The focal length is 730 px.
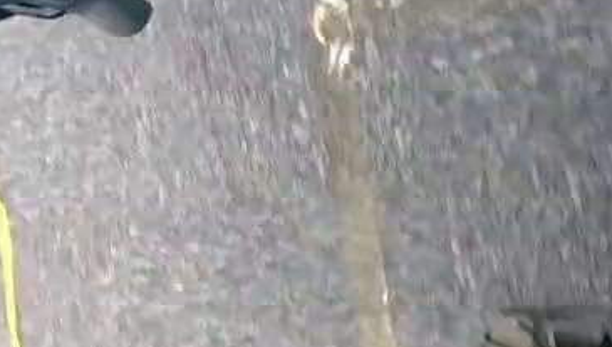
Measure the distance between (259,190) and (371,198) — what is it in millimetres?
155

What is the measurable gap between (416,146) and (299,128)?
14.5 cm

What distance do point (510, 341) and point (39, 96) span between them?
2.633 ft

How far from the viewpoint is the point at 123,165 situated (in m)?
1.020

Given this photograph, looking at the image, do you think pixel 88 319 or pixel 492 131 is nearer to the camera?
pixel 492 131

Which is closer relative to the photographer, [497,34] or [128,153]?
[497,34]

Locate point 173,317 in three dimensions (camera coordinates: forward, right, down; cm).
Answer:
(100.9, -18.7, 20.1)

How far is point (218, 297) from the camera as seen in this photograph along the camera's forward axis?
94.4 centimetres

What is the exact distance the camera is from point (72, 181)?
1.113 metres

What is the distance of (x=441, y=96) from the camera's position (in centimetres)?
70.3

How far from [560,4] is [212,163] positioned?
0.452 metres

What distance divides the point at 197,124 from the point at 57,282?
18.93 inches

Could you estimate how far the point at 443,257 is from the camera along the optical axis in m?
0.733

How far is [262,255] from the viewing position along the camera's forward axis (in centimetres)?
88.3

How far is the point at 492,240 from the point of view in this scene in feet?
2.286

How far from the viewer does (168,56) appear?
3.043 feet

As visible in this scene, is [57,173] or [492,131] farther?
[57,173]

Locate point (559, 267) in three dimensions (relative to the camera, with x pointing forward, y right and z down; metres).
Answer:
(0.662, 0.214, 0.080)

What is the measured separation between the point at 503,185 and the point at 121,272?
61.4 centimetres

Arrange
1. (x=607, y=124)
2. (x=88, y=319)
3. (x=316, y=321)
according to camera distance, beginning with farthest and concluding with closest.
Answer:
(x=88, y=319), (x=316, y=321), (x=607, y=124)

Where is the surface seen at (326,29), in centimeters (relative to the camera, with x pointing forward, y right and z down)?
(77.1, 1.9, -15.2)

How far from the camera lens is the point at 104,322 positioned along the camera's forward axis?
1.132 meters

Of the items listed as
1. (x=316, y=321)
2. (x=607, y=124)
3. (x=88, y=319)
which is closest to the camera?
(x=607, y=124)
